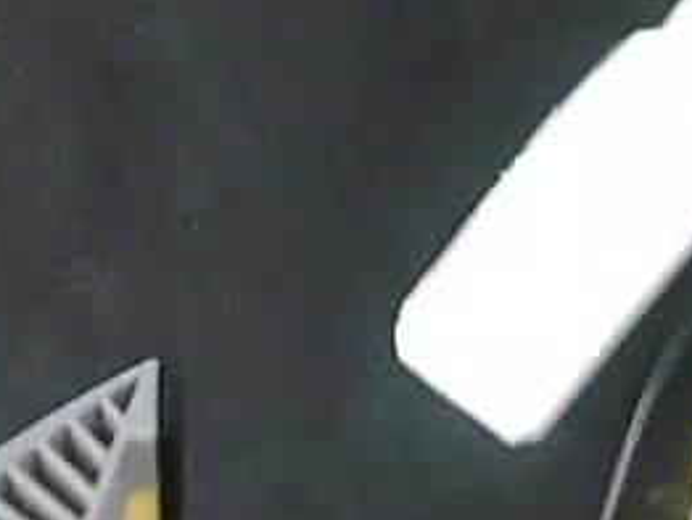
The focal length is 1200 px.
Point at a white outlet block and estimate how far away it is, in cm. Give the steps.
Location: (579, 233)
Edge pixels: (521, 151), (673, 273)
Apparent span = √((673 − 521)² + (273 − 151)²) = 195 px
Actual span ≈ 2.1 cm
Depth = focal length × actual span ÷ apparent span = 1200 × 2.1 ÷ 195 = 12.9 cm
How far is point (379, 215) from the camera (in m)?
0.166
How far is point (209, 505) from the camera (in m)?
0.169
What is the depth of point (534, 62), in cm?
16.3
